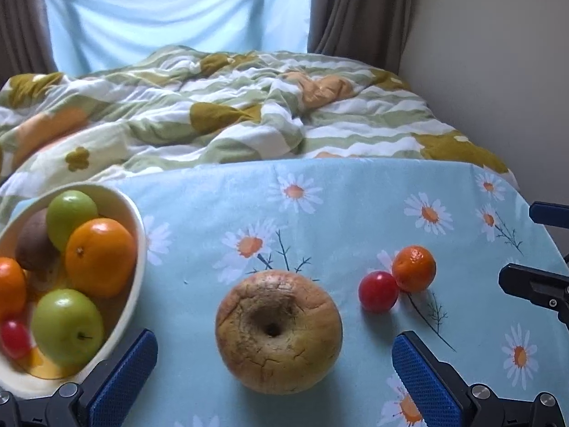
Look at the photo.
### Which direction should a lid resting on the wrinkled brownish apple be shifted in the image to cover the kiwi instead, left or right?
left

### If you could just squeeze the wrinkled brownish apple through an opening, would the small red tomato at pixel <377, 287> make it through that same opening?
yes

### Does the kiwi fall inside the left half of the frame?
yes

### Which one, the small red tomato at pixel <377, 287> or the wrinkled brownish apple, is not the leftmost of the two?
the small red tomato

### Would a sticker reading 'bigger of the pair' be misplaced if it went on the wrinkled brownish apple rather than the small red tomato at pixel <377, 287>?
no

